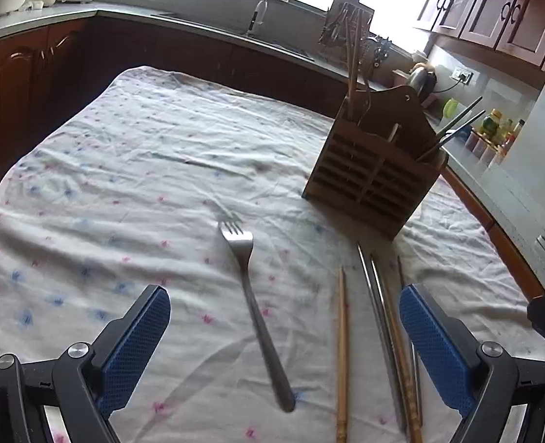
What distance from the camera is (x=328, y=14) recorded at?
1.423 m

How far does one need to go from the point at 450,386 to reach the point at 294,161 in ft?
1.388

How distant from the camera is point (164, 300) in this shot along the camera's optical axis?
4.07 inches

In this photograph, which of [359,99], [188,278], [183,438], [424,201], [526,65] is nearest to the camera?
[183,438]

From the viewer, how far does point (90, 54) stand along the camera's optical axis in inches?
42.23

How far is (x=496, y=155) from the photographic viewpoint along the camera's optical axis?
0.955 meters

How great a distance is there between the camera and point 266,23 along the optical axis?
1.541 metres

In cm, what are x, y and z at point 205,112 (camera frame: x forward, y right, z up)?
(49.3, -11.7, 18.6)

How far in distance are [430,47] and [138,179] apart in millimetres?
2461

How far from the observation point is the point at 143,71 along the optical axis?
530 millimetres

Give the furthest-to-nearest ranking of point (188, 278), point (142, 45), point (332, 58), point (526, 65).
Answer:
point (332, 58) → point (142, 45) → point (526, 65) → point (188, 278)

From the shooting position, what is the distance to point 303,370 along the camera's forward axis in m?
0.208

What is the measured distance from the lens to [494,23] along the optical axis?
91.1 cm

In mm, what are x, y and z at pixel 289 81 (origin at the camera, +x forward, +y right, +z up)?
(1249, 71, 618)

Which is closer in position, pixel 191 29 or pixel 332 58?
pixel 191 29

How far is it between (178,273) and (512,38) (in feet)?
4.898

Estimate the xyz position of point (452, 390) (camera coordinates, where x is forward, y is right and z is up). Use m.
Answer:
(0.065, 0.050, -0.049)

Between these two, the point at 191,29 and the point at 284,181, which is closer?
the point at 284,181

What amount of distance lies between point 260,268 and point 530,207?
1.076 m

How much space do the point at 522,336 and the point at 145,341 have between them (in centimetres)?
48.6

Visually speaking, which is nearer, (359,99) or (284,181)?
(359,99)

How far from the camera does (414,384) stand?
0.218 meters

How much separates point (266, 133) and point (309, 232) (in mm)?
244
